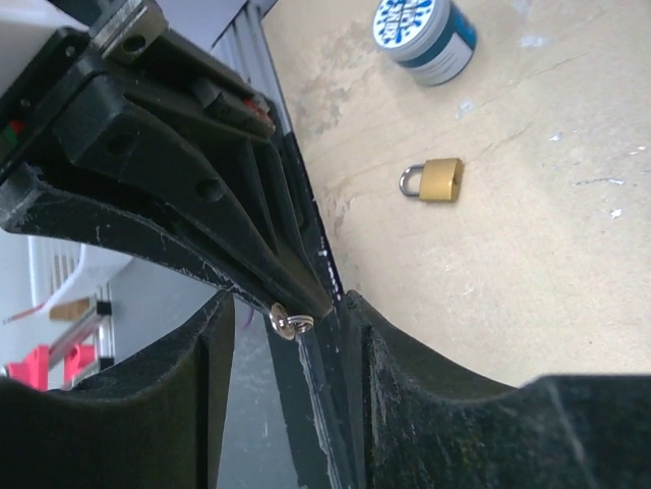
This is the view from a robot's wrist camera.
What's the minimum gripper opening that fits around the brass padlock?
1.4 inches

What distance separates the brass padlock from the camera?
14.8 inches

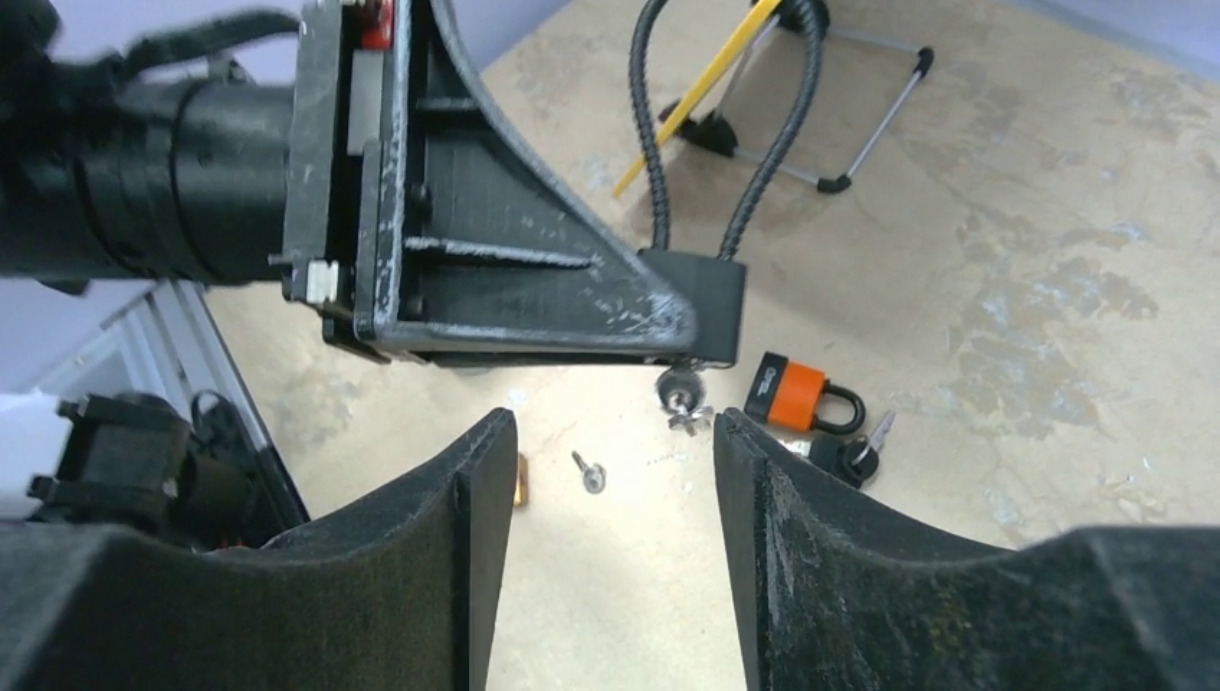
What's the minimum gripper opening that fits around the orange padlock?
1.6 inches

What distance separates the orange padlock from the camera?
15.7 inches

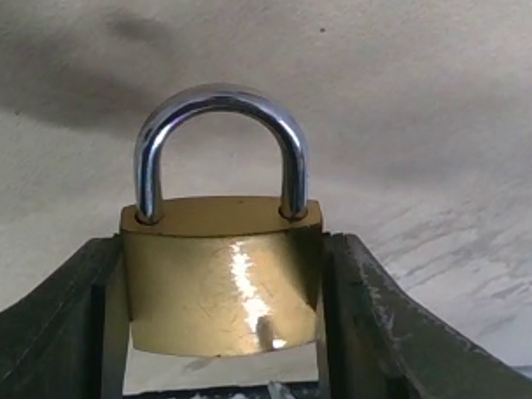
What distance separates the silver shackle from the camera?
5.0 inches

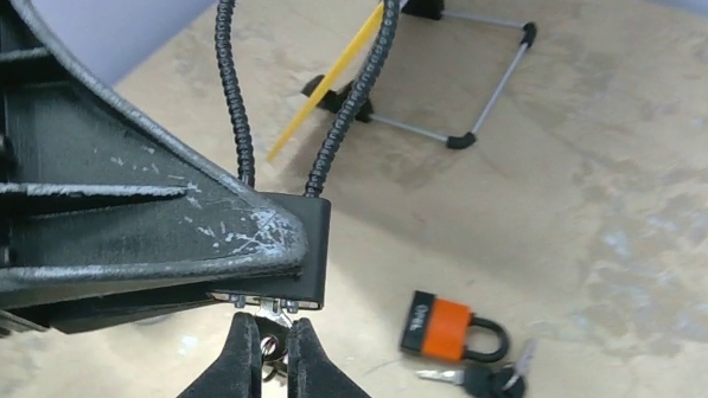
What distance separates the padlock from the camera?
14.3 inches

